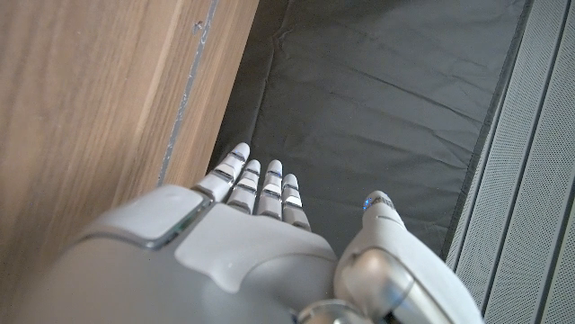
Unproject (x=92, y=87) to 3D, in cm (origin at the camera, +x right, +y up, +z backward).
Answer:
(-14.0, 5.3, -14.1)

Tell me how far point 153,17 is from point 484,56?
0.970m

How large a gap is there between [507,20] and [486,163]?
68.1 cm

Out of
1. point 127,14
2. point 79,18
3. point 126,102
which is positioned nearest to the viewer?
point 79,18

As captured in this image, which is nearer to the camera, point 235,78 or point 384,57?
point 235,78

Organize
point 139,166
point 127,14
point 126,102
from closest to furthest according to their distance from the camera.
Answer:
point 127,14 → point 126,102 → point 139,166

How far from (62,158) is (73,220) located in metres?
0.053

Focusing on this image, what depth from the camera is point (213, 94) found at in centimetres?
40.2

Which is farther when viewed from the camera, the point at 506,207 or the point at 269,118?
the point at 506,207

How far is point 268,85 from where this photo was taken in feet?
1.846

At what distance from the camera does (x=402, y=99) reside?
640 millimetres

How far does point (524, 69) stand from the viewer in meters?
1.082

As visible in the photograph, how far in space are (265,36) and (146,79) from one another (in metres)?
0.451

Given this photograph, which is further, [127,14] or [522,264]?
[522,264]

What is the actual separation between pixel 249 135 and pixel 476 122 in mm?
783

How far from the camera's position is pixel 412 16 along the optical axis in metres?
0.630

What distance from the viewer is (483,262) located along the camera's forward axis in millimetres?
1180

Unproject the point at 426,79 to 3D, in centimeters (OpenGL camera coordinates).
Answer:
(44.2, 27.0, -65.2)

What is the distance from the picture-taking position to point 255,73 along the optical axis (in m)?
0.555

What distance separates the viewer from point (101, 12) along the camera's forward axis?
13.2 centimetres

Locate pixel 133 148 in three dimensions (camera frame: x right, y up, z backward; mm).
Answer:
(-162, 20, -206)

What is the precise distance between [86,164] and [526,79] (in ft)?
5.827

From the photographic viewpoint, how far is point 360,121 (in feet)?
2.032
